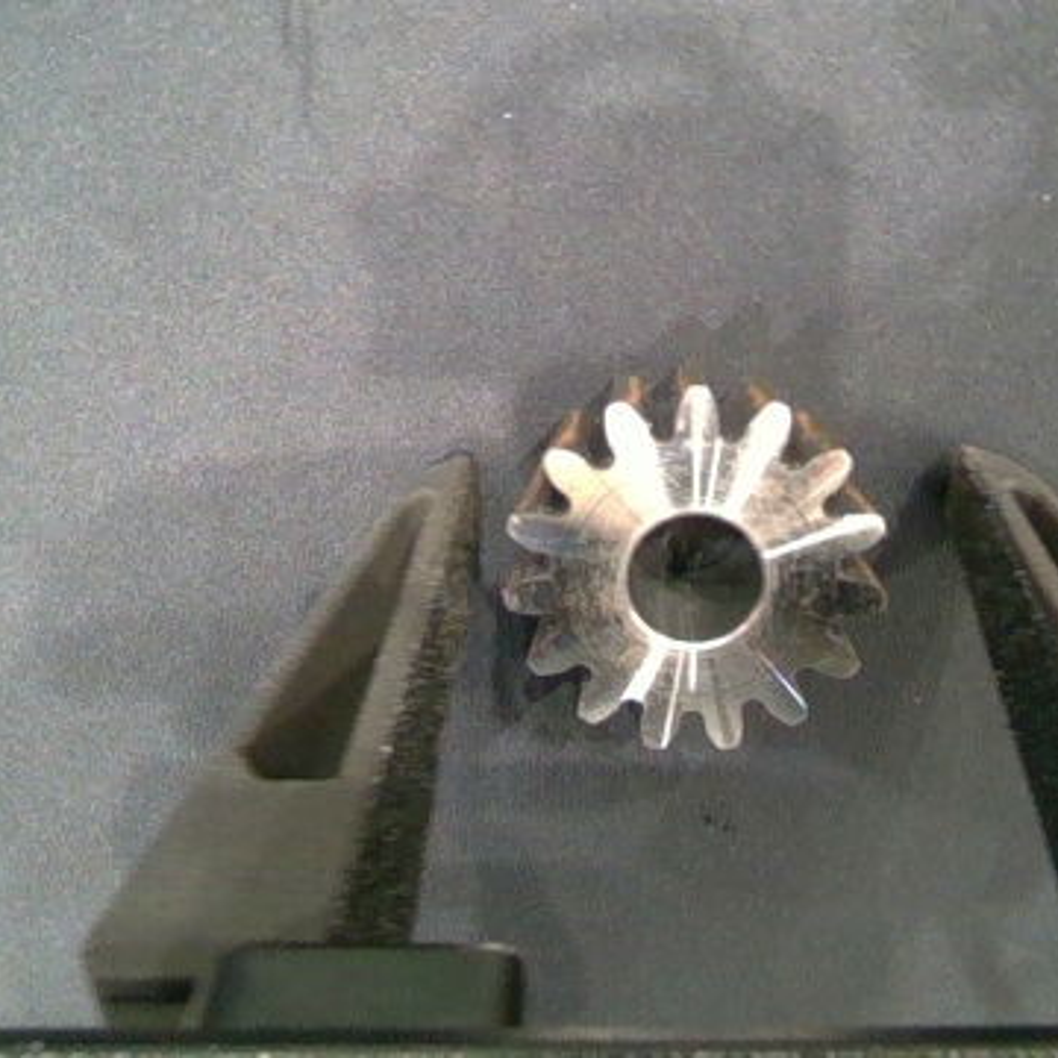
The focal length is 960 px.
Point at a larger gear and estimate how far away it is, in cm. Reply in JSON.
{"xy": [689, 577], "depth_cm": 10.6}
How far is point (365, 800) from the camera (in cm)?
7.3
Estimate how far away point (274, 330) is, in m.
0.122
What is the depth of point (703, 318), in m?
0.119
